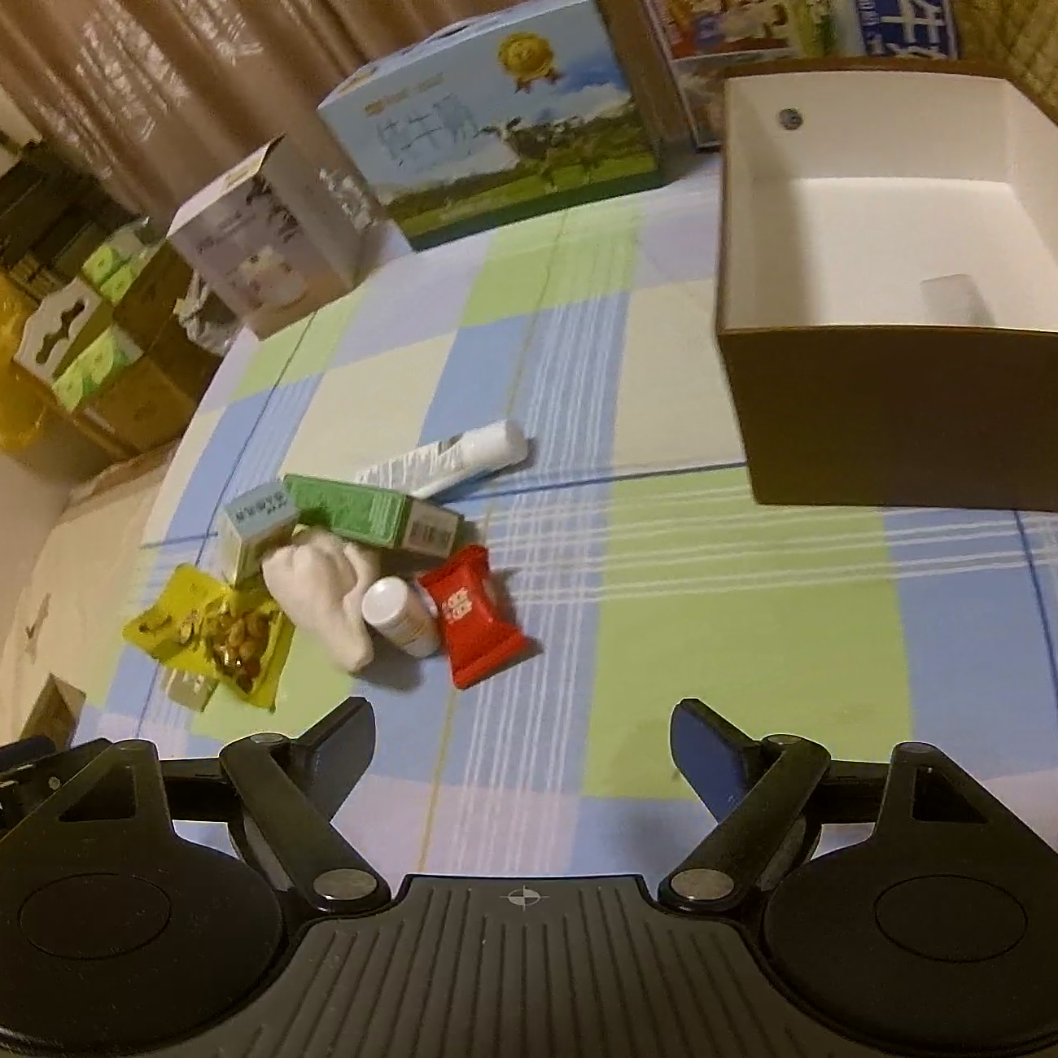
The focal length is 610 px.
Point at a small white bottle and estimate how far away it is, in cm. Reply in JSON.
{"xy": [399, 615], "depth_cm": 30.0}
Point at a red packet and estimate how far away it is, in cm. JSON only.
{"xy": [476, 627], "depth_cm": 30.4}
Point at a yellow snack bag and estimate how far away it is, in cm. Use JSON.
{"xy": [212, 631], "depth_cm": 35.4}
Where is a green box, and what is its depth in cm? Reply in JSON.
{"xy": [362, 509], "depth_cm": 33.0}
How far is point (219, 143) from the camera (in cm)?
124.2
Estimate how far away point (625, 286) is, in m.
0.421
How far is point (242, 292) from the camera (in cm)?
57.4
